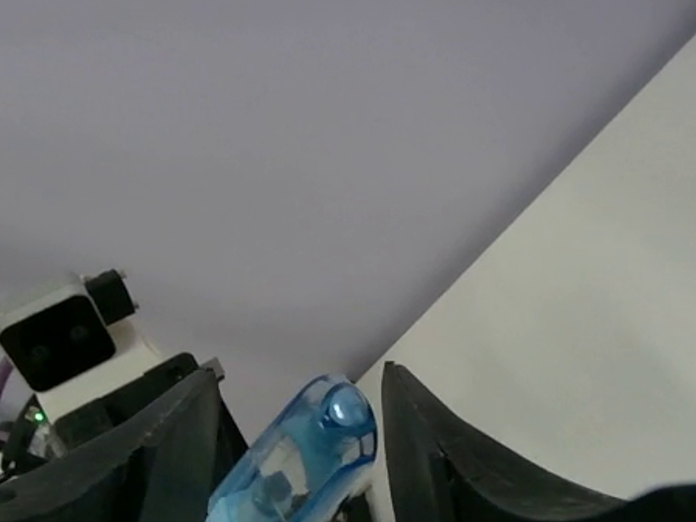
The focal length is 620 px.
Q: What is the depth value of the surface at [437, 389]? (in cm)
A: 60.3 centimeters
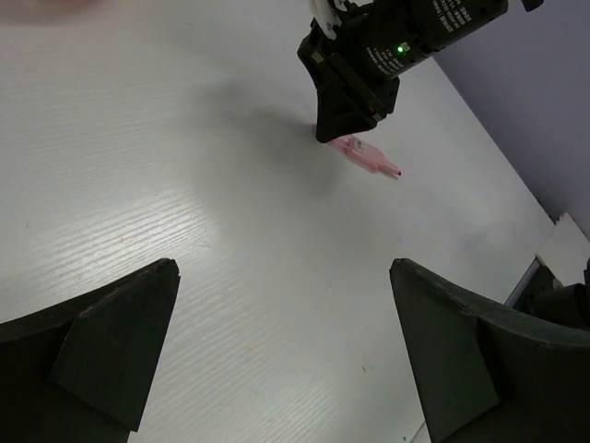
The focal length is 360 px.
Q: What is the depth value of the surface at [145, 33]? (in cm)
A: 34.4 centimeters
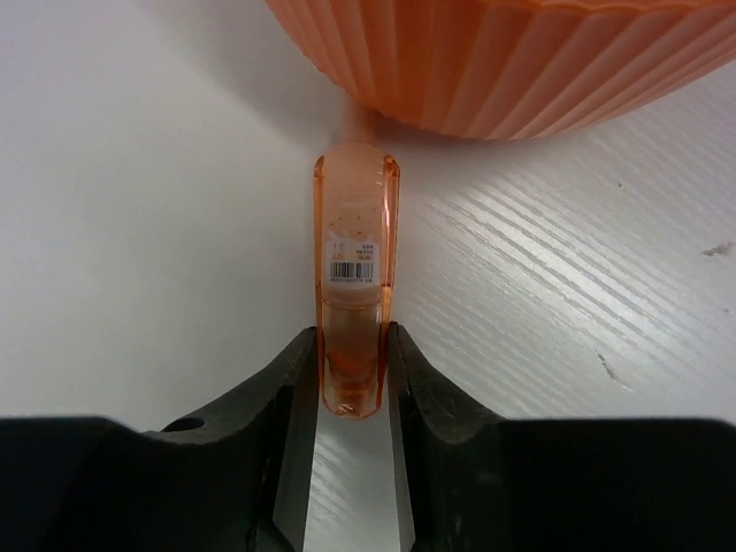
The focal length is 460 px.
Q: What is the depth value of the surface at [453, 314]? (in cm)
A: 14.7 centimeters
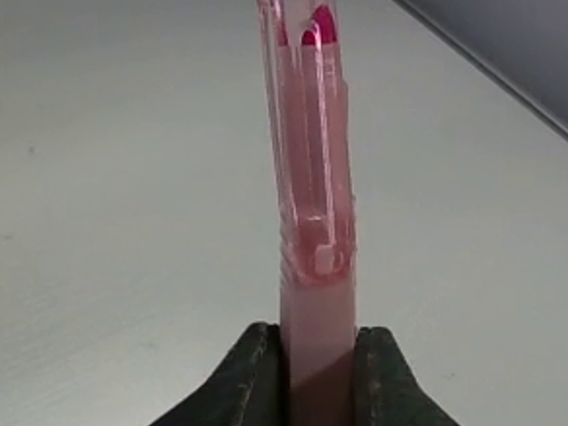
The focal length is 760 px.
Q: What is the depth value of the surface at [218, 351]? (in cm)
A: 42.2 centimeters
